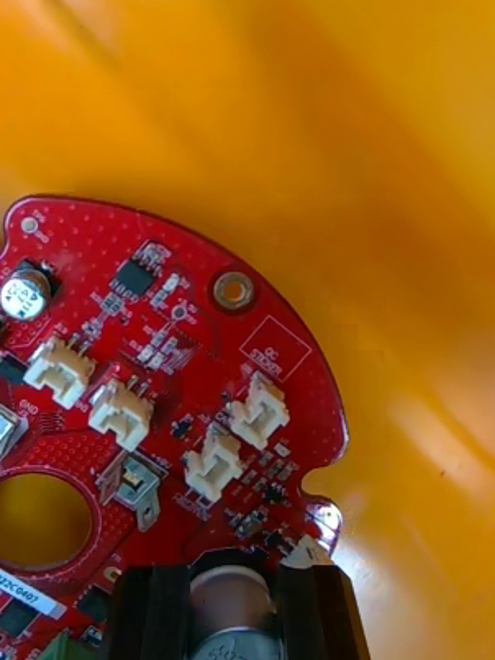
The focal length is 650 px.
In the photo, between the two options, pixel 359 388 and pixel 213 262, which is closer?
pixel 213 262

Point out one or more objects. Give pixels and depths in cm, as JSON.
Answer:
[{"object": "round red circuit board", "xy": [105, 429], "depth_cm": 9.9}]

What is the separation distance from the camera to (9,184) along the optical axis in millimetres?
101

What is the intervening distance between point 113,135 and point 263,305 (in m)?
0.037

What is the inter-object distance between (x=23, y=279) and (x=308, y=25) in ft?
0.208

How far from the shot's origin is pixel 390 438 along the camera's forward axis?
0.128 metres

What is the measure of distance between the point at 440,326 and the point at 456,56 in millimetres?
50

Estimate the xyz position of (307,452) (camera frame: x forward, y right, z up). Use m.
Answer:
(0.112, 0.010, -0.021)

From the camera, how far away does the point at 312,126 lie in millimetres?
110

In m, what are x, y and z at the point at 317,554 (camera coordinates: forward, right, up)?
(0.118, 0.012, -0.040)

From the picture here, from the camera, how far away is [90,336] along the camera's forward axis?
0.100 m

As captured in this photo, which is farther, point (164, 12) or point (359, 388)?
point (359, 388)

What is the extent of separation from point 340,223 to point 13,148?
0.187ft

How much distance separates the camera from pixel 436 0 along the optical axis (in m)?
0.111

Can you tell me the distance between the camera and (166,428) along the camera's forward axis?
10.6cm

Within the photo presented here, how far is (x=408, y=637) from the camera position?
0.139 metres

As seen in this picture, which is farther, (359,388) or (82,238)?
(359,388)

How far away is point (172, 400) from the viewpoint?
0.105 metres
